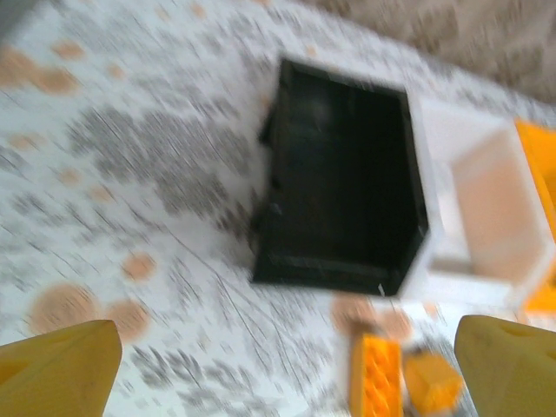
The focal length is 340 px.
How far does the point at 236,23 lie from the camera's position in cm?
39.5

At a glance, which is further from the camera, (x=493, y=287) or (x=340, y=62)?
(x=340, y=62)

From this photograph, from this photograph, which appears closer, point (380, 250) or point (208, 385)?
point (208, 385)

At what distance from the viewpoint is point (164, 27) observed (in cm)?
36.1

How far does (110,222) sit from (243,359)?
0.145 m

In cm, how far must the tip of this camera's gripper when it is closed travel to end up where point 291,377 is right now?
18.1

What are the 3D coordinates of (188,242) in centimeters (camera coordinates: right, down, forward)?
(-7.4, 2.7, 27.1)

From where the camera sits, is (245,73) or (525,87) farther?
(525,87)

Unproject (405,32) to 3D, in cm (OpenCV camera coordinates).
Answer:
(17.6, -25.0, 47.4)

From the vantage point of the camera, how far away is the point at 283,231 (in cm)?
29.7

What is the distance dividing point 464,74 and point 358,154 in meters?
0.260

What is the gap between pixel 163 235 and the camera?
0.879ft

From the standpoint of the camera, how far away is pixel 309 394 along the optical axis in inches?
9.80

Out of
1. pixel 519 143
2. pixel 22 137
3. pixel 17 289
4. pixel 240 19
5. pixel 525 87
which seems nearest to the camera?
pixel 17 289

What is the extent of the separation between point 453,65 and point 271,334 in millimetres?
479

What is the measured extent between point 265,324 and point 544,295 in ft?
0.803

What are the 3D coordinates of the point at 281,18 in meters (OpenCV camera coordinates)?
(0.000, -0.239, 0.421)

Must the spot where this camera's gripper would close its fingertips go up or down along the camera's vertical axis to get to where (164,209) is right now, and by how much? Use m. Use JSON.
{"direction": "up", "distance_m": 0.034}

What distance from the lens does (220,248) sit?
0.276 metres

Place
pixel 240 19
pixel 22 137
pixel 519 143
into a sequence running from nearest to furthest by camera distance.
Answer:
pixel 22 137
pixel 519 143
pixel 240 19

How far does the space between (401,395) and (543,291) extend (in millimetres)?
154

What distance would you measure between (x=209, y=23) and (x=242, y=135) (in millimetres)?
155

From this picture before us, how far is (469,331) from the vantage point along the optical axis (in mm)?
88

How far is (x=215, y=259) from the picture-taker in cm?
27.1

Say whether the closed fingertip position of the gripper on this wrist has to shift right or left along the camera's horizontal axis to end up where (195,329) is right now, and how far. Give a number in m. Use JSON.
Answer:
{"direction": "left", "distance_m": 0.064}

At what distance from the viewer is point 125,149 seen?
0.289 meters

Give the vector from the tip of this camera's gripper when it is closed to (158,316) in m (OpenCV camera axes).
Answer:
(-0.090, 0.043, 0.149)
